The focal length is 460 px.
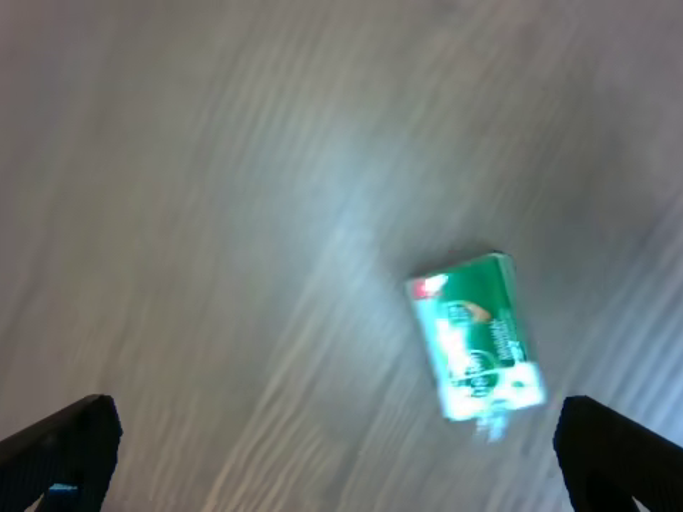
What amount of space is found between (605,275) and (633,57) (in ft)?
0.401

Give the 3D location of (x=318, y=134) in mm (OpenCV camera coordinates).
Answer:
(-16, -79, 301)

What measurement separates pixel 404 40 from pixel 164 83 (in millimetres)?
169

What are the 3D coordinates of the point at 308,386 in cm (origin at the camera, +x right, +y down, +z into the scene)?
(-2.3, 9.0, 32.0)

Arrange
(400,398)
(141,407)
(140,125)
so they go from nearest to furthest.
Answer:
(400,398), (140,125), (141,407)

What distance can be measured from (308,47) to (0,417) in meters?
0.395

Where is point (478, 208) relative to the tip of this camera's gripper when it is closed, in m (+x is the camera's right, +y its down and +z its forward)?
(0.086, -0.063, 0.188)

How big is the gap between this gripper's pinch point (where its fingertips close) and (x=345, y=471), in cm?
25.2

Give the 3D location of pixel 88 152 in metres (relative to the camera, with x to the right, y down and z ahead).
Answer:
(-0.190, -0.078, 0.340)

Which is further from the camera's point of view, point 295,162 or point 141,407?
point 141,407

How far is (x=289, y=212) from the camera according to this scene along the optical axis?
1.018 ft

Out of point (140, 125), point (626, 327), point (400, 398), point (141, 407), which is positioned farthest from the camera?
point (141, 407)

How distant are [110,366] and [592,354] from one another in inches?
13.40

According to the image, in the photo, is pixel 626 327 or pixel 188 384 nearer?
pixel 626 327

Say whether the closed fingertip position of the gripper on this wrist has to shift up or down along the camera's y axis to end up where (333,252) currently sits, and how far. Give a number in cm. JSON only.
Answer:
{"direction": "up", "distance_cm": 3.7}

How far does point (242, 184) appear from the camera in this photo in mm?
316

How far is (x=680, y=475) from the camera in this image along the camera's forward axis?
0.063 meters

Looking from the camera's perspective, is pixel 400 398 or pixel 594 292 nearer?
pixel 594 292

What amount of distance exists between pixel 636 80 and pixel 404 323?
0.192 metres

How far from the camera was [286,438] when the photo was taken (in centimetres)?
32.7

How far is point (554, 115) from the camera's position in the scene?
0.269 m

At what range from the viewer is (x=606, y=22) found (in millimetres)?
258

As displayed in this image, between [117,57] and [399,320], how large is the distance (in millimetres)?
274

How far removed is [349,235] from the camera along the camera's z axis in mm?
303

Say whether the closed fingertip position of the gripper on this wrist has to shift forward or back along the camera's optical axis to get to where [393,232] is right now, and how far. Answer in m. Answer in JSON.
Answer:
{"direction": "forward", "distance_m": 0.201}

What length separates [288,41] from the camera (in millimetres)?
299

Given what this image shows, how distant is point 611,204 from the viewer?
26.7 centimetres
